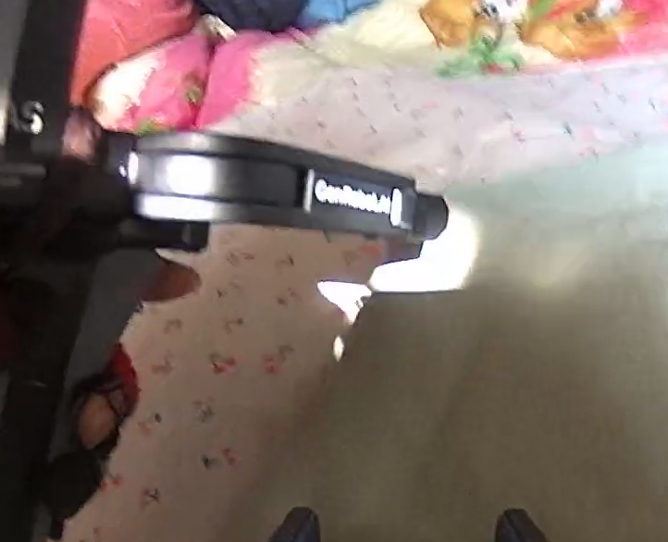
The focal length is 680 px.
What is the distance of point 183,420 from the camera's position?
291mm

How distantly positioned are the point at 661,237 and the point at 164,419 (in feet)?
0.717

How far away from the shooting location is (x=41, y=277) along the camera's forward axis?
151mm

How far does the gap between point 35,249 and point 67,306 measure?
0.089 feet

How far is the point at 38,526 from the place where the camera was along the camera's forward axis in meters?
0.165

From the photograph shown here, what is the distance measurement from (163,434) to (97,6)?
2.558ft

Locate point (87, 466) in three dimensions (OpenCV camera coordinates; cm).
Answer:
(-6.7, 5.0, 17.1)

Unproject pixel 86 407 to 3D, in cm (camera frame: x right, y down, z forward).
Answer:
(-6.5, 3.4, 16.9)

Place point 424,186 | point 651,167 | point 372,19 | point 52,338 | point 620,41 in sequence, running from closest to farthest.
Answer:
point 52,338
point 651,167
point 424,186
point 620,41
point 372,19

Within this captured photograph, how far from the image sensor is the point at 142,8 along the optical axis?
3.085ft

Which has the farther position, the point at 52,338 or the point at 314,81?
the point at 314,81

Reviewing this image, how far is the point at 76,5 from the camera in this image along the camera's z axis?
0.130 metres

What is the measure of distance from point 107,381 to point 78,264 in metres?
0.036

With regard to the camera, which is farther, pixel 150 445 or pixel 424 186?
pixel 424 186

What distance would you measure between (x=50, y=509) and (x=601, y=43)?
1.745 feet

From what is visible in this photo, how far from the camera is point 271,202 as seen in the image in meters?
0.154

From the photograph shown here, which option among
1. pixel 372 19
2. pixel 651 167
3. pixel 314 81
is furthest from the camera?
pixel 372 19

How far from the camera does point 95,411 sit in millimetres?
170

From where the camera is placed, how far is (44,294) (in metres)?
0.154

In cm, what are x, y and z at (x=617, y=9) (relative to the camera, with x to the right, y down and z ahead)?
(24.8, -24.5, 55.7)

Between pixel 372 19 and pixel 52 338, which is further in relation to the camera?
pixel 372 19

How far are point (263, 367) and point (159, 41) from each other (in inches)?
33.41

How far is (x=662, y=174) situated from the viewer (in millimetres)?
233
